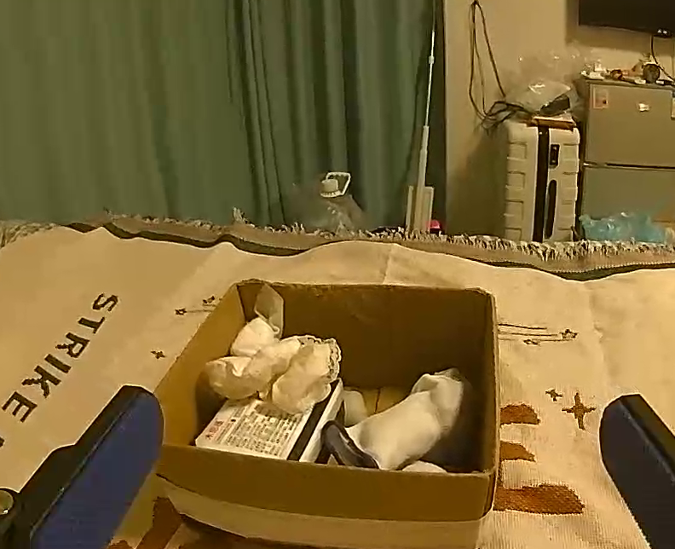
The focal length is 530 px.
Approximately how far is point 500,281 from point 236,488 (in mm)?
411

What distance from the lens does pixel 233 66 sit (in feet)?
7.19

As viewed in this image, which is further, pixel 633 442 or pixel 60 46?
pixel 60 46

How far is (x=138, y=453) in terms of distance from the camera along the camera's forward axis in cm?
9.9

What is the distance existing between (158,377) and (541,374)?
1.235ft

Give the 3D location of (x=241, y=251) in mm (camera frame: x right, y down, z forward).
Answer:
(-133, -31, 720)

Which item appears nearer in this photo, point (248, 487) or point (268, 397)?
point (248, 487)

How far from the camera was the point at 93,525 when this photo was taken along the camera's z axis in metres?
0.08

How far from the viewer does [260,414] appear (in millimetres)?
354

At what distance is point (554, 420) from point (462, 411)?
0.411ft

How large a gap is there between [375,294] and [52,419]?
35.0 cm

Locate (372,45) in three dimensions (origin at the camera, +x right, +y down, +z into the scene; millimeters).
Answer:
(141, -982, 2111)

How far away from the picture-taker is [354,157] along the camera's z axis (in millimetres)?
2329

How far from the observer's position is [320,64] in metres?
2.20

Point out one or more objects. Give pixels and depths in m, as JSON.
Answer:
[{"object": "flat printed packet", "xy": [264, 428], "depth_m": 0.341}, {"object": "small fridge", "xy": [631, 145], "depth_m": 1.606}, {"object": "white-and-dark sock", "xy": [415, 424], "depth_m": 0.332}, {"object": "open cardboard box", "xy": [333, 490], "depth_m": 0.275}]

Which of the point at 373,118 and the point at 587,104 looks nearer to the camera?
the point at 587,104

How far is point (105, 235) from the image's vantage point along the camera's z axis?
2.557 ft

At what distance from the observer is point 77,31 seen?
1.24m
